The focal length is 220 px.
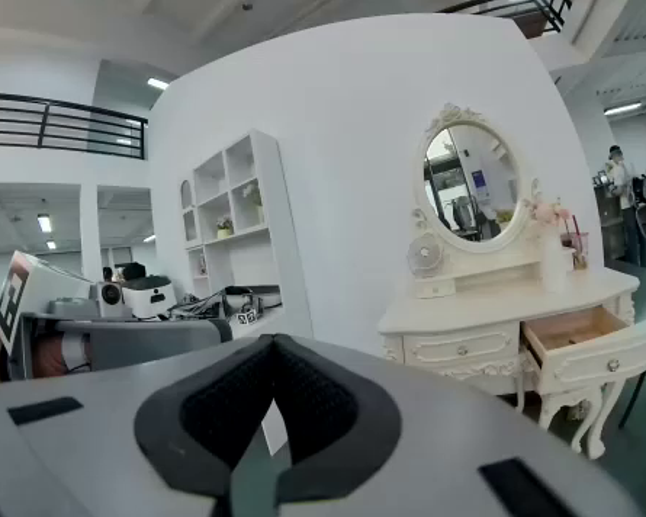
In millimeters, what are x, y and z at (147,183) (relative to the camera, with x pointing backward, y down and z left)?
(-2293, -996, 2409)

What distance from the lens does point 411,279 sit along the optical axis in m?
1.087

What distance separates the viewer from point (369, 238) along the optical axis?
121.9 cm

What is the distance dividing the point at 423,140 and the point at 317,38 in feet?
3.545

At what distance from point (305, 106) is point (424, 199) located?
0.947 meters

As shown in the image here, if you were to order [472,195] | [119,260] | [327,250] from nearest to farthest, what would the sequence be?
[472,195], [327,250], [119,260]

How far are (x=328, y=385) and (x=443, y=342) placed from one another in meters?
0.786

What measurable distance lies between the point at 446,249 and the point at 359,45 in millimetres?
1293

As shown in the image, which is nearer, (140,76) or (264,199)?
(264,199)

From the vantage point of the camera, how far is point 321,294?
1.399 meters

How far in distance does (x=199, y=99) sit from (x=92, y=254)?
2.191 m

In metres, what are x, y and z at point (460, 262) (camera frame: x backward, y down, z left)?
(-1.017, 0.031, -0.662)

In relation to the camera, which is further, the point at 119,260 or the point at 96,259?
the point at 119,260

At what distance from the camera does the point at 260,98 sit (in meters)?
1.362

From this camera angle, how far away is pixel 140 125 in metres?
2.259

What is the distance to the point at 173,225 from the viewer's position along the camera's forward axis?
206.6 centimetres

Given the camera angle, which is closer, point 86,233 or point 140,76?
point 86,233

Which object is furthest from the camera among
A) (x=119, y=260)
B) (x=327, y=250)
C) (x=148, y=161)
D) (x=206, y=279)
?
(x=119, y=260)

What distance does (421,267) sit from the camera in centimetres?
101.3

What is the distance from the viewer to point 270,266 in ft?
5.081

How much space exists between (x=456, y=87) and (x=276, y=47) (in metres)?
1.363

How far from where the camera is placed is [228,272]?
1683 millimetres

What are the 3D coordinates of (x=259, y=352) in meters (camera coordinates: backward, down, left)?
(-0.099, 0.045, 0.029)
